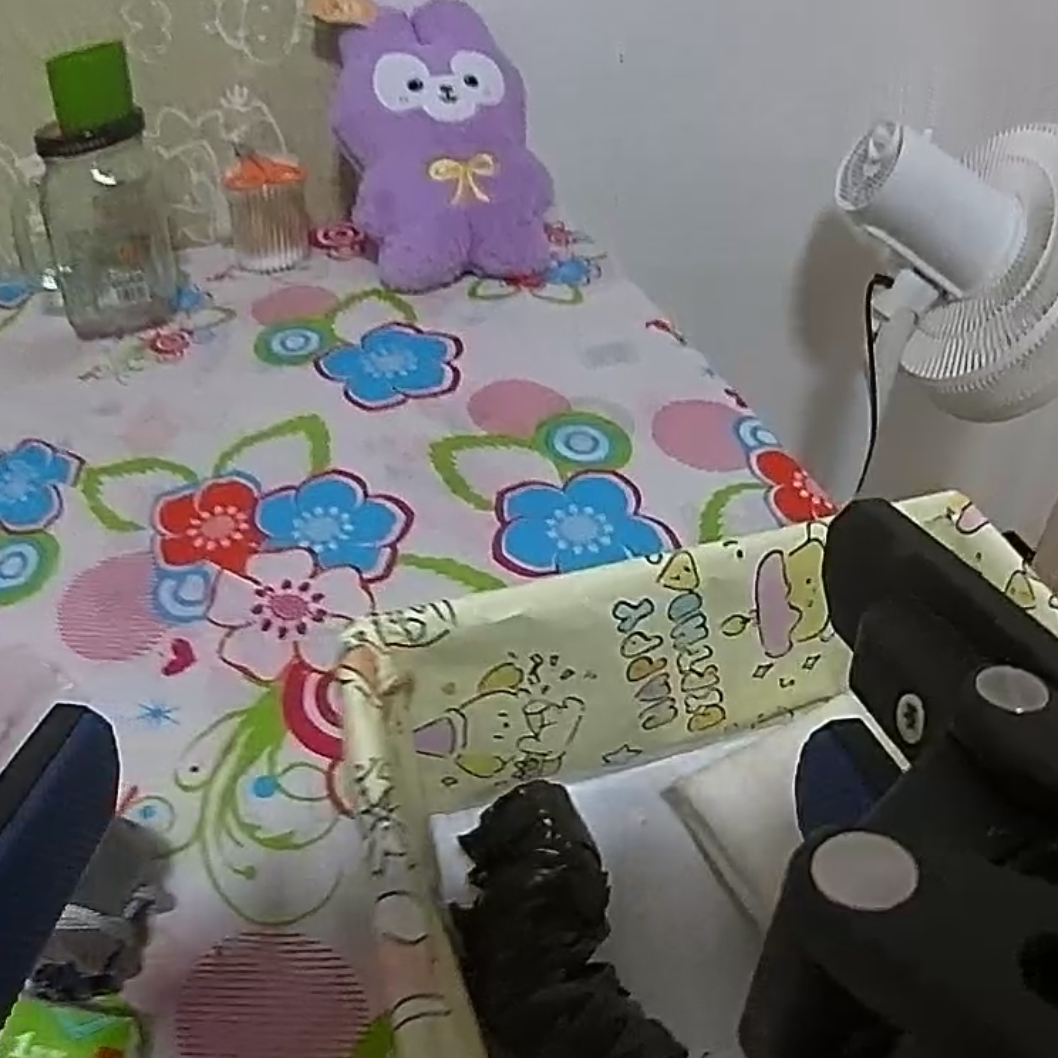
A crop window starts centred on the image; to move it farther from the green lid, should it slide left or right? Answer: Right.
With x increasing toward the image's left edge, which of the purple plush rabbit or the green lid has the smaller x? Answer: The purple plush rabbit.
